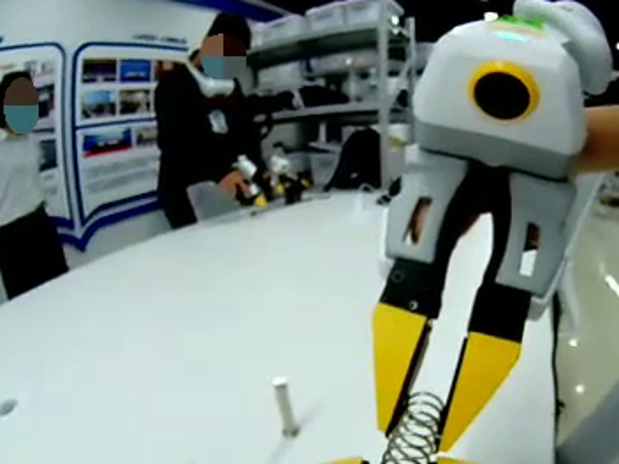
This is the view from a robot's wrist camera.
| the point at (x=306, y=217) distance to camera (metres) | 1.29 |
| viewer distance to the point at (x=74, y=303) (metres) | 0.70 |
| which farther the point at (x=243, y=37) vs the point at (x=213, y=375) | point at (x=243, y=37) |
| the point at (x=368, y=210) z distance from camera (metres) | 1.30 |
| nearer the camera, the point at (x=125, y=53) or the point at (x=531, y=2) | point at (x=531, y=2) |
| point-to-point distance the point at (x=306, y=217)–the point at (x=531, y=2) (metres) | 1.17 |
